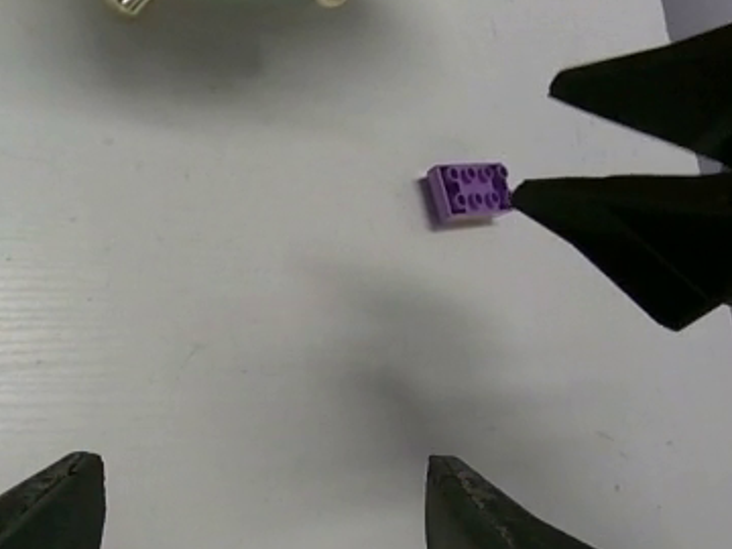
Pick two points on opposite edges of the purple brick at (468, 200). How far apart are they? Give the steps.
Real size ≈ 3.5 cm
Edge pixels: (467, 166), (470, 221)
Size in pixels = sqrt((470 - 467)^2 + (221 - 166)^2) = 55 px
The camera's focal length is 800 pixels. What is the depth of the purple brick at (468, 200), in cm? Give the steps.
Distance from the camera = focal length * real size / size in pixels = 800 * 3.5 / 55 = 50.9 cm
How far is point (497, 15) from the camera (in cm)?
56.1
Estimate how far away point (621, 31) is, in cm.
67.4
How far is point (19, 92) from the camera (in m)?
0.336
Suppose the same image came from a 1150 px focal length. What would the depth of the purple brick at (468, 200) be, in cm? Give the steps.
Distance from the camera = focal length * real size / size in pixels = 1150 * 3.5 / 55 = 73.2 cm
